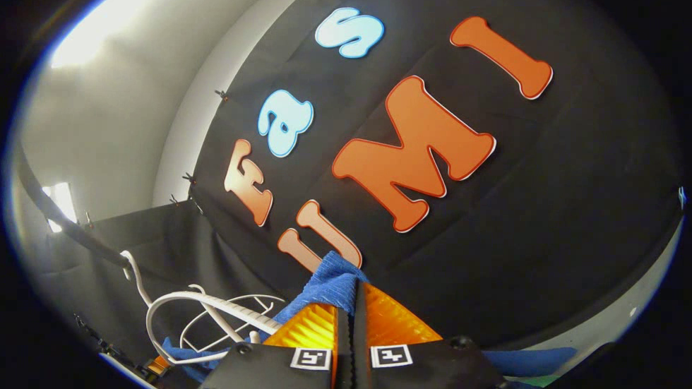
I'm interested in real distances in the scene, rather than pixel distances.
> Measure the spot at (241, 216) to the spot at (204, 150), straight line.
roughly 17.9 inches
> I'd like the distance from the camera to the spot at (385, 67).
roughly 20.9 inches
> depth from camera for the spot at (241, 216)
roughly 36.8 inches
